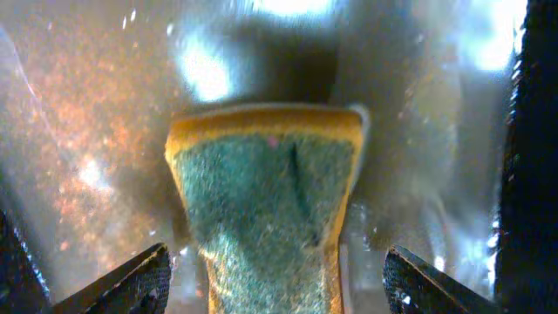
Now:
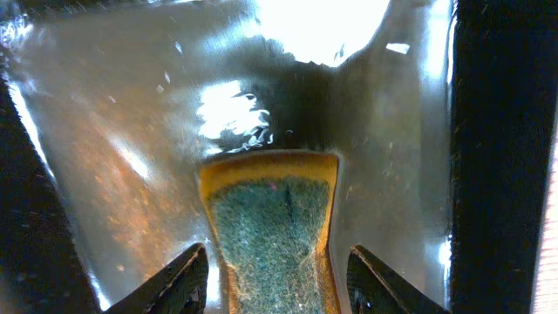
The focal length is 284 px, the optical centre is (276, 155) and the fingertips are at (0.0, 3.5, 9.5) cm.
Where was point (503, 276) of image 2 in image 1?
out of view
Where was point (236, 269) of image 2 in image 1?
[214, 258]
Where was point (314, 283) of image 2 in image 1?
[319, 283]
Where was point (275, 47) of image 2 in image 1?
out of view
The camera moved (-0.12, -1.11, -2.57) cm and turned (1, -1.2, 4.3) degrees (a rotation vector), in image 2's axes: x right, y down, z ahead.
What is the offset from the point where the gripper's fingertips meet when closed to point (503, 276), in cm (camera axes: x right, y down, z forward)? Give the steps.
Same point in image 1: out of view, so can't triangulate
Depth ≈ 10.6 cm
Right of the camera = (x - centre x) · depth / focal length = (503 - 276) · 10.6 / 284 = 8.5 cm
Down from the camera = (y - centre y) · depth / focal length = (276 - 155) · 10.6 / 284 = 4.5 cm
From the fingertips = (right, down, depth) - fingertips = (8.5, 4.5, 10.6) - (0.0, 3.5, 9.5) = (8.5, 1.0, 1.1) cm
Would the fingertips close on that exact spot? no
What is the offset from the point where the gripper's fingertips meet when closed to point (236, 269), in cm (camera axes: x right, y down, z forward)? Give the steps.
Same point in image 1: (214, 258)
Lens distortion: small
Without the rotation = (214, 258) rotated by (-1, 1.2, -4.3) degrees = (228, 267)
Parallax in x = 228 - 236 = -8 px, too small to triangulate
Depth ≈ 11.3 cm
Right of the camera = (x - centre x) · depth / focal length = (236 - 276) · 11.3 / 284 = -1.6 cm
Down from the camera = (y - centre y) · depth / focal length = (269 - 155) · 11.3 / 284 = 4.5 cm
From the fingertips = (right, down, depth) - fingertips = (-1.6, 4.5, 11.3) - (0.0, 3.5, 9.5) = (-1.6, 1.0, 1.8) cm
Would the fingertips close on that exact spot? maybe
